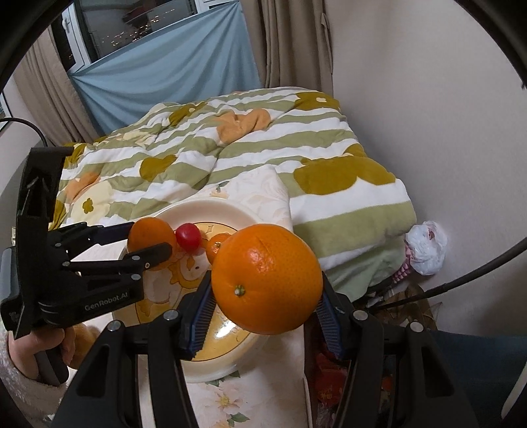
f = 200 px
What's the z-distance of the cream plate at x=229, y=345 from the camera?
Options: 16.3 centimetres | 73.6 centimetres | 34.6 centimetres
16.3 centimetres

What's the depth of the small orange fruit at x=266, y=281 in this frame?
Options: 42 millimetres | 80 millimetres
80 millimetres

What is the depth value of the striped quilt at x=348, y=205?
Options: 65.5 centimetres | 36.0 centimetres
36.0 centimetres

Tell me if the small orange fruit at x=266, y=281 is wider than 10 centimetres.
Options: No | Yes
No

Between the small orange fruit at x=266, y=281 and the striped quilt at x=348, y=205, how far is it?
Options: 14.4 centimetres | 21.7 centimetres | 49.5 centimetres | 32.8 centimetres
32.8 centimetres

